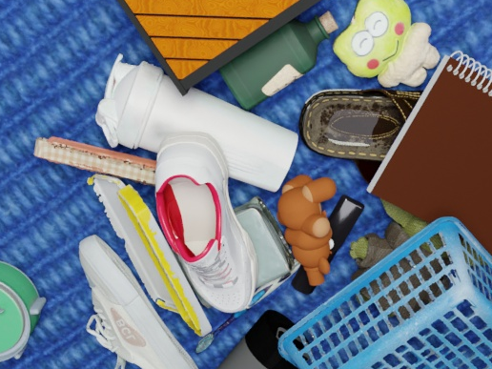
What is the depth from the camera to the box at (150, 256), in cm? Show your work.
Edge pixels: (111, 176), (197, 336)
Physical size across the view ≈ 21.3 cm
Size in the image = sqrt((197 - 111)^2 + (336 - 176)^2) = 182 px
Focal length ≈ 870 px
Distance from the camera = focal length * physical size / size in the image = 870 * 21.3 / 182 = 101.8 cm
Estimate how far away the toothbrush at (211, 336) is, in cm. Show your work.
Edge pixels: (194, 351), (297, 261)
Physical size across the view ≈ 17.5 cm
Size in the image = sqrt((297 - 194)^2 + (351 - 261)^2) = 137 px
Distance from the camera = focal length * physical size / size in the image = 870 * 17.5 / 137 = 111.1 cm
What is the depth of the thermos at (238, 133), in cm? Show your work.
Edge pixels: (103, 95), (292, 163)
Physical size across the view ≈ 22.5 cm
Size in the image = sqrt((292 - 103)^2 + (163 - 95)^2) = 201 px
Distance from the camera = focal length * physical size / size in the image = 870 * 22.5 / 201 = 97.4 cm
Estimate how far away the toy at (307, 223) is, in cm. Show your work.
Edge pixels: (320, 177), (313, 286)
Physical size across the view ≈ 12.9 cm
Size in the image = sqrt((320 - 313)^2 + (286 - 177)^2) = 109 px
Distance from the camera = focal length * physical size / size in the image = 870 * 12.9 / 109 = 103.0 cm
